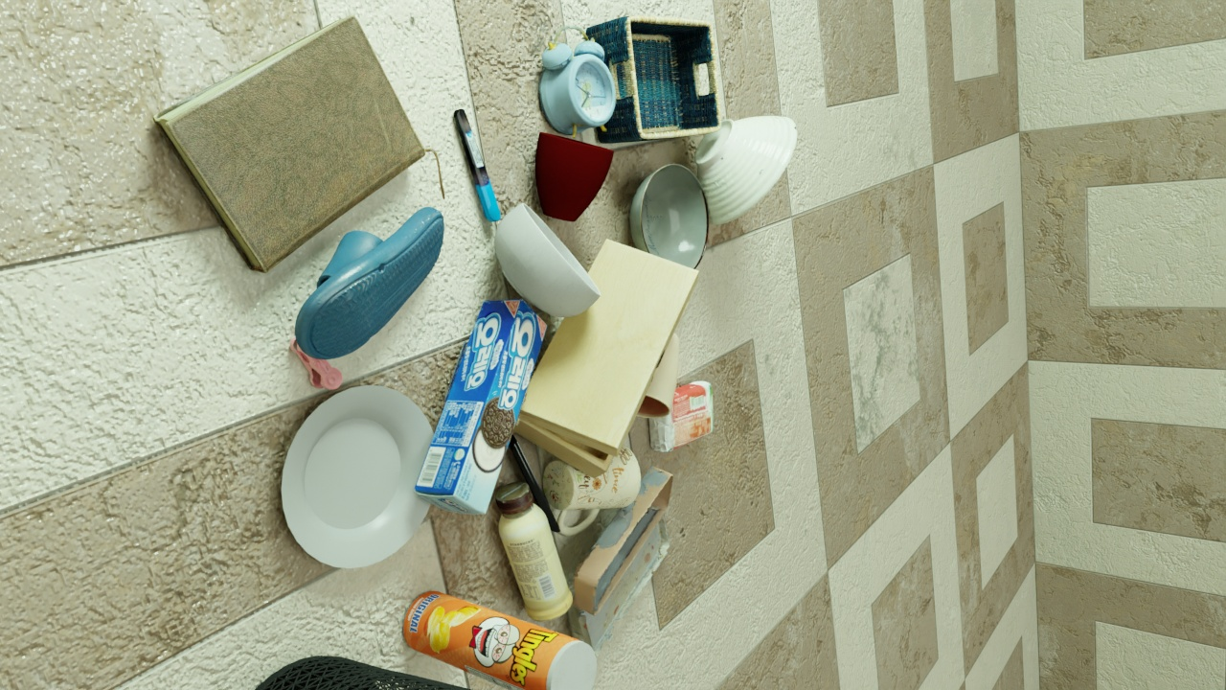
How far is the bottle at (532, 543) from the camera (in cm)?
99.8
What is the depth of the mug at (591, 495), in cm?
106.5
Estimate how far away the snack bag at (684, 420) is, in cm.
123.0
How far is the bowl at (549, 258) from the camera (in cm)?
95.2
